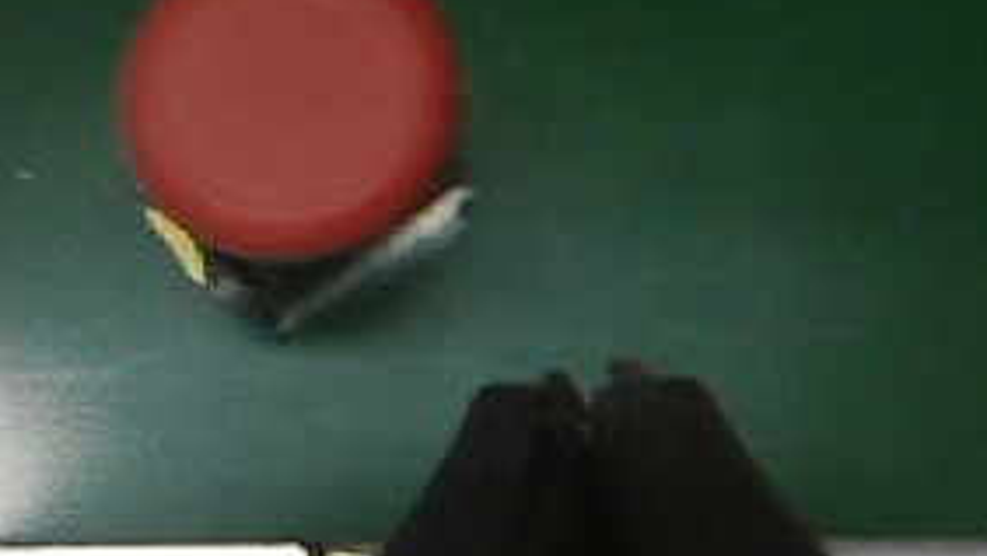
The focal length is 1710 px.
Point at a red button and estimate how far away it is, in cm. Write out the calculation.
Position in the image: (292, 75)
Opposite edges: (124, 99), (456, 99)
Size in pixels = 456 − 124 = 332 px
Actual size ≈ 4.3 cm
Distance = focal length × actual size ÷ size in pixels = 1710 × 4.3 ÷ 332 = 22.1 cm
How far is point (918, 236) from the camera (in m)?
0.27
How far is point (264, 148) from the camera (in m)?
0.22
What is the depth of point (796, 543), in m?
0.09
